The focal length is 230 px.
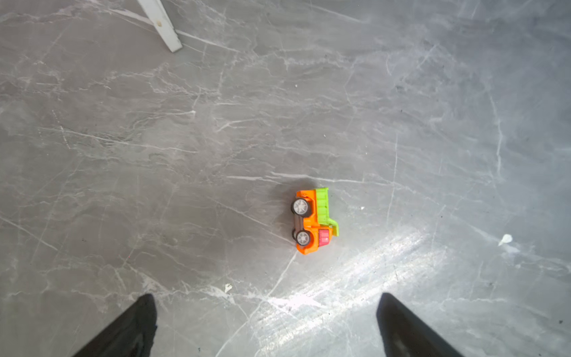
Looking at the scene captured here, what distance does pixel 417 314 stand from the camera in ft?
0.668

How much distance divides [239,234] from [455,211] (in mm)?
195

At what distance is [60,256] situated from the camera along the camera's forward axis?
0.611 ft

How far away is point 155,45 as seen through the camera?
0.211 metres

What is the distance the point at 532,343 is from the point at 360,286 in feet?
0.494

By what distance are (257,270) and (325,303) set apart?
0.213 feet

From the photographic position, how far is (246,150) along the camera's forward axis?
0.207 m

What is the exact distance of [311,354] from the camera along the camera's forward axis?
19.4cm

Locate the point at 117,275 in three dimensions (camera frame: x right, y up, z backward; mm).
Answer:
(-150, -81, -188)

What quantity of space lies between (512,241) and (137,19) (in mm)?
400

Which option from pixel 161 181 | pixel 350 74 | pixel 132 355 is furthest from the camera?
pixel 350 74

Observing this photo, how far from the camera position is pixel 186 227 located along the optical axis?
7.74 inches

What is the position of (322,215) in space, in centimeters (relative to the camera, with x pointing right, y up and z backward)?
(2.8, -2.7, -18.1)

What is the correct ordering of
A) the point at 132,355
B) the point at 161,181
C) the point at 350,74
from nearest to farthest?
the point at 132,355 < the point at 161,181 < the point at 350,74

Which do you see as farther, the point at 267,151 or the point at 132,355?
the point at 267,151

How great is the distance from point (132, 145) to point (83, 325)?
0.506ft

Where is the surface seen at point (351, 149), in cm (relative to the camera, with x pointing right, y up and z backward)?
(6.0, 2.5, -21.4)

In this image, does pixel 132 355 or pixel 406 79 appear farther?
pixel 406 79

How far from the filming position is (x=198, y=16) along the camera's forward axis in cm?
21.7

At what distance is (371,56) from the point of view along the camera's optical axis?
22.4cm

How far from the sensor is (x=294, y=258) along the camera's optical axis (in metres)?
0.201

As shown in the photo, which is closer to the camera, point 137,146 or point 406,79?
point 137,146

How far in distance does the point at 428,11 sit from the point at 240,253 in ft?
0.929
